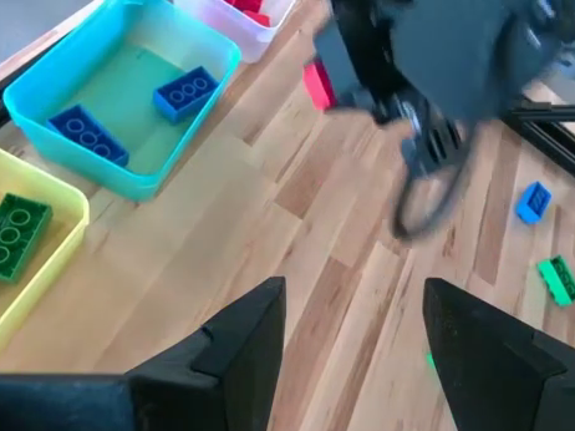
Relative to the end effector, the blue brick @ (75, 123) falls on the left.
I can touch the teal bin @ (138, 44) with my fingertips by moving 0.21 metres to the left, 0.09 metres up and 0.38 metres forward.
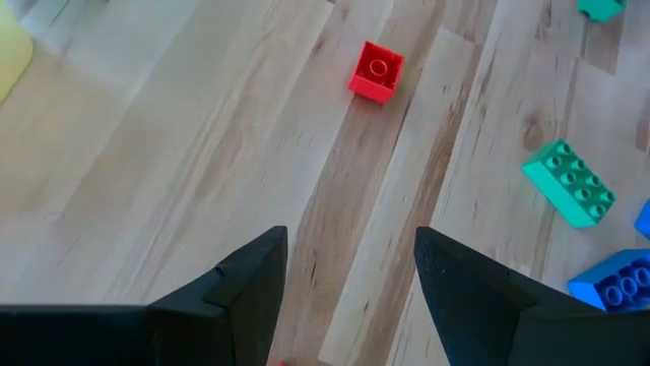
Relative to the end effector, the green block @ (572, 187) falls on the right.
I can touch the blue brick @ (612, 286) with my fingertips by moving 0.19 metres to the right, 0.09 metres down and 0.10 metres forward.
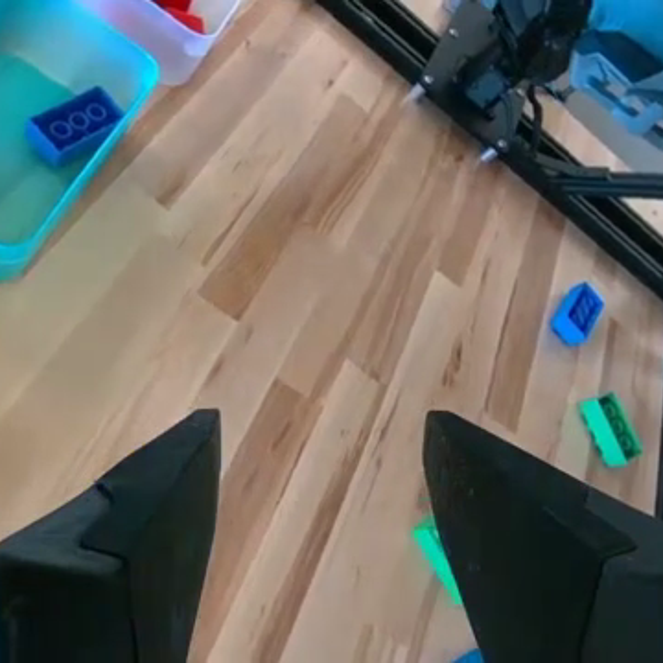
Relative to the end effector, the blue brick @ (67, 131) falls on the left.
